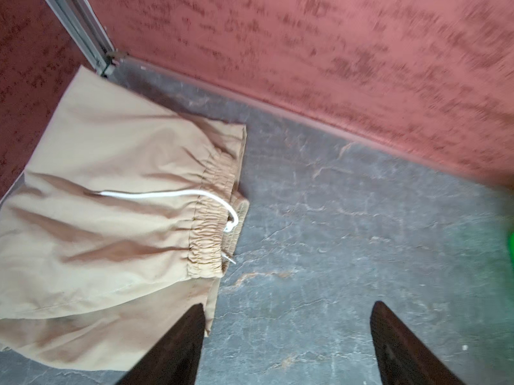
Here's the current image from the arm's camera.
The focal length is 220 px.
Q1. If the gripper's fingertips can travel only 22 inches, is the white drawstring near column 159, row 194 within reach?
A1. yep

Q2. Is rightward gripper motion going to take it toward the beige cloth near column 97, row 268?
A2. nope

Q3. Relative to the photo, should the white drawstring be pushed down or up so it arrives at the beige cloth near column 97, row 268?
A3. down

